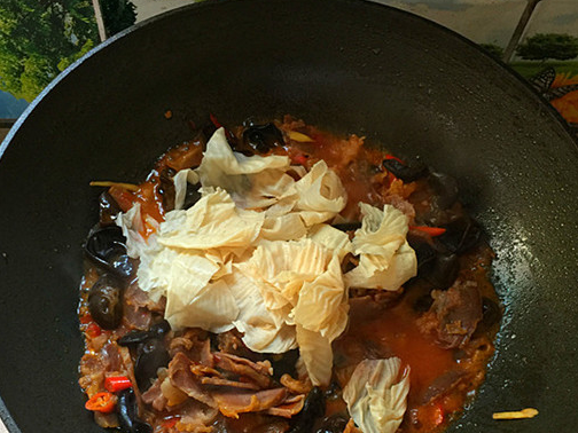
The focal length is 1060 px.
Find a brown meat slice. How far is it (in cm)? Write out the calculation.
Position in the image: (219, 394)
Edges: (169, 374), (276, 404)
Span in pixels = √((276 - 169)² + (404 - 374)²) = 111 px
Actual span ≈ 5.7 cm
Distance = focal length × actual span / span in pixels = 1060 × 5.7 / 111 = 54.4 cm
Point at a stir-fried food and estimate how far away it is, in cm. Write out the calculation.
Position in the image: (282, 311)
Edges: (83, 324), (496, 297)
Span in pixels = √((496 - 83)² + (324 - 297)²) = 414 px
Actual span ≈ 21.9 cm
Distance = focal length × actual span / span in pixels = 1060 × 21.9 / 414 = 56.1 cm
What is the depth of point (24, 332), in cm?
54.1
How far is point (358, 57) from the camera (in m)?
0.594
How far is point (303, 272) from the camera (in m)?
0.551
